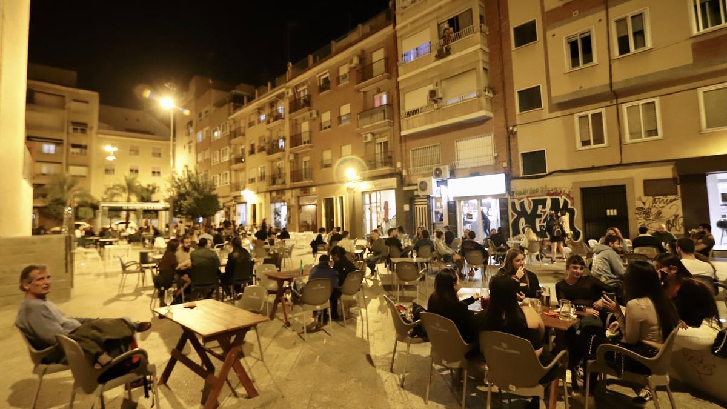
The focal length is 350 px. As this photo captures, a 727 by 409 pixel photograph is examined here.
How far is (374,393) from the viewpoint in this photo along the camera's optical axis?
3734 mm

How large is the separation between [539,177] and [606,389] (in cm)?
1207

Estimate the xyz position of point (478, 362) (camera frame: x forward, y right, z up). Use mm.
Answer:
(3318, 1078, -1479)

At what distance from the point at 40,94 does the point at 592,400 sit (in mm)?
48951

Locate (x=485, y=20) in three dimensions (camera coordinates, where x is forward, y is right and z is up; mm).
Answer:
(16016, 5533, 8348)

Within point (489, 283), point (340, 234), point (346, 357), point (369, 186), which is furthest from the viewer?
point (369, 186)

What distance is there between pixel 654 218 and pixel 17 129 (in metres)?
19.8

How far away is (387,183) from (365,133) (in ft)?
11.6

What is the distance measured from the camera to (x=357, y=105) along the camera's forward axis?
71.4ft

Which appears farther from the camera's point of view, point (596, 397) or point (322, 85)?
point (322, 85)

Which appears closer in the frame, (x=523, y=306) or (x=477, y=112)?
(x=523, y=306)

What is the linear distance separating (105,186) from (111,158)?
19877mm

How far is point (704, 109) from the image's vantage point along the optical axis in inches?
428

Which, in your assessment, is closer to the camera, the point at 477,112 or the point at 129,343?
the point at 129,343

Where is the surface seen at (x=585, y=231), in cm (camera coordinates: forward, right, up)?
(1352, 849, -104)

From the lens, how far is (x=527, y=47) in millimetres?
14750

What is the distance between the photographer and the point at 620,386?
369 cm

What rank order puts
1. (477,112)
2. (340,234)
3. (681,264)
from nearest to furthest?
(681,264), (340,234), (477,112)

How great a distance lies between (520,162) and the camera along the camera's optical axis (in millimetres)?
14906

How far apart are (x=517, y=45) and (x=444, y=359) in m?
15.5

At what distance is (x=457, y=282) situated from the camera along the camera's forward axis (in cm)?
414

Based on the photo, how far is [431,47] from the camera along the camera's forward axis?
17.5m

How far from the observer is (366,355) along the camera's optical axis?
4.77 m
